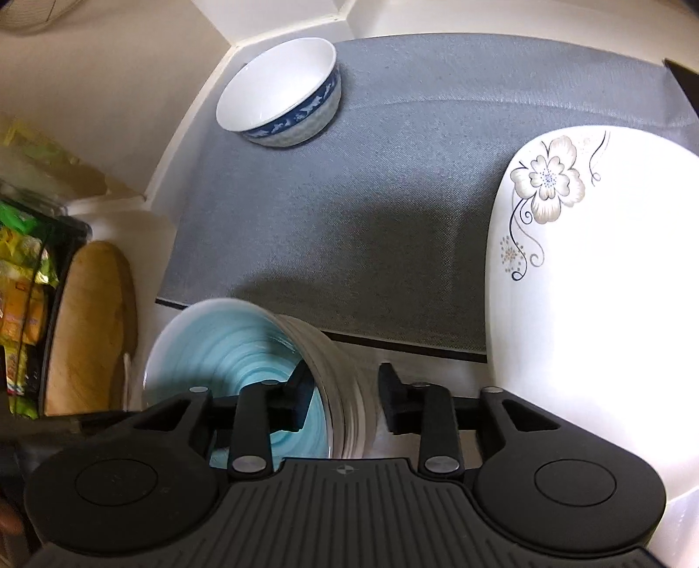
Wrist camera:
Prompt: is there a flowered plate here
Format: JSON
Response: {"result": true}

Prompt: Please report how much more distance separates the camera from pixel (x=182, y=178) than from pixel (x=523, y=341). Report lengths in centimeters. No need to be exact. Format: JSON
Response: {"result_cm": 14}

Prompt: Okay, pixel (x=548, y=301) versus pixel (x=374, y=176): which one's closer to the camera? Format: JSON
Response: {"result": "pixel (x=548, y=301)"}

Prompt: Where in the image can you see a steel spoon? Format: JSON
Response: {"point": null}

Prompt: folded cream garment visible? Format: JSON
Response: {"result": false}

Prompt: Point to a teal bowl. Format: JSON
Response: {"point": [244, 363]}

